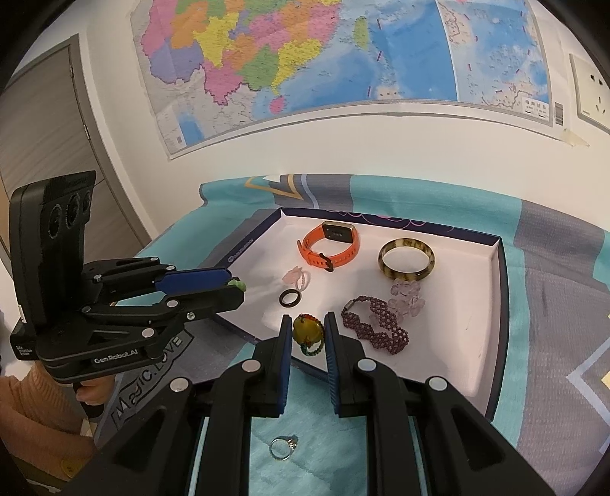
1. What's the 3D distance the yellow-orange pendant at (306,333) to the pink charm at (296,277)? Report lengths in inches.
roughly 5.5 inches
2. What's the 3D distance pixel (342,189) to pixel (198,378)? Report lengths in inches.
roughly 12.6 inches
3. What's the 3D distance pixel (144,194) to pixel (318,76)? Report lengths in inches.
roughly 46.3 inches
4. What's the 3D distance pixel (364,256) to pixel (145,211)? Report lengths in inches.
roughly 56.8 inches
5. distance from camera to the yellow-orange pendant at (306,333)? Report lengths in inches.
roughly 4.6 inches
